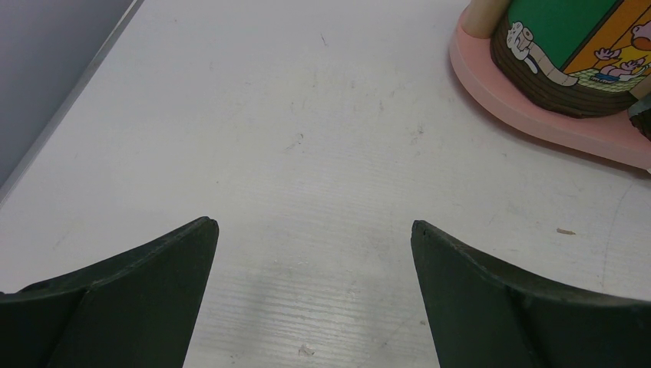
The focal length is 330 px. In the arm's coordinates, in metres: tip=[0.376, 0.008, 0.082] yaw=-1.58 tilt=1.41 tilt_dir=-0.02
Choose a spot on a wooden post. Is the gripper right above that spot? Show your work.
Wooden post: pixel (480, 31)
Going straight down, the gripper lands at: (312, 272)
Error right in the image ≈ 0.134 m
Error up in the image ≈ 0.191 m
Image right, in the arm's axes = (cos(yaw), sin(yaw)) = (cos(-1.58), sin(-1.58)) = (-0.009, -1.000)
Image up, in the arm's axes = (-sin(yaw), cos(yaw)) = (1.000, -0.009)
Move = error right × image right + error up × image up = 0.134 × (-0.009, -1.000) + 0.191 × (1.000, -0.009) = (0.190, -0.136) m
Target = tip + move = (0.376, 0.008) + (0.190, -0.136) = (0.566, -0.128) m
Distance to move = √(0.190² + (-0.136)²) = 0.234 m
Lined up (within 0.02 m)? 0.234 ≥ 0.02, so no
